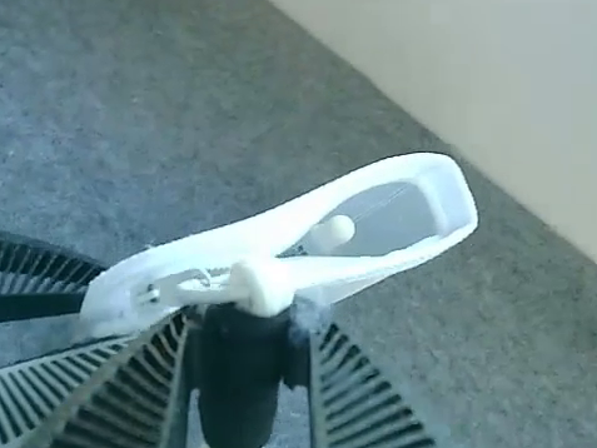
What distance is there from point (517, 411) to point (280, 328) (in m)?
0.337

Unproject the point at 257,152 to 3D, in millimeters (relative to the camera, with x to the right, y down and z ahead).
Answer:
(-36, -63, 493)

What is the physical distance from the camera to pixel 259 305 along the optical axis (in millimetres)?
115

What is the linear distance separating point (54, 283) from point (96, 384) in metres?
0.100

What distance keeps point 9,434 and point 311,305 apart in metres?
0.084

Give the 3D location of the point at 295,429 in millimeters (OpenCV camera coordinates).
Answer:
(-2, 124, 345)

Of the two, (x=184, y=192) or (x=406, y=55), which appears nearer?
(x=184, y=192)

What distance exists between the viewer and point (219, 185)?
0.455 metres

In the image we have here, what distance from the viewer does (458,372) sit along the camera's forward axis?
0.403 m

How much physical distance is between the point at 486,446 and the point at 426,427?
31.9cm

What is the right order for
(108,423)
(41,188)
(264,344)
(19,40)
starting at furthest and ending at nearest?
1. (19,40)
2. (41,188)
3. (264,344)
4. (108,423)

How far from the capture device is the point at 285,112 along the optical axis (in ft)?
1.764

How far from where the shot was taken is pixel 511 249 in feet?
1.629

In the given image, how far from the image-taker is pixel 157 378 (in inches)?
3.89

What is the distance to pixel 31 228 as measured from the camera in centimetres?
38.4

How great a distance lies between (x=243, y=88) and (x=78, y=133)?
6.56 inches

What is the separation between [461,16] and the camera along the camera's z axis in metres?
0.494

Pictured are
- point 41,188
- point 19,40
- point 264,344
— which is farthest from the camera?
point 19,40

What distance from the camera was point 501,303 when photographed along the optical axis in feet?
1.490

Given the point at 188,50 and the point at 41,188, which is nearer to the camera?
the point at 41,188

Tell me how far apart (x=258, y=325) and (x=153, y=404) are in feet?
0.088

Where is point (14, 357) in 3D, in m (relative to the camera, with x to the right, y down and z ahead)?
(-0.163, 0.077, 0.326)
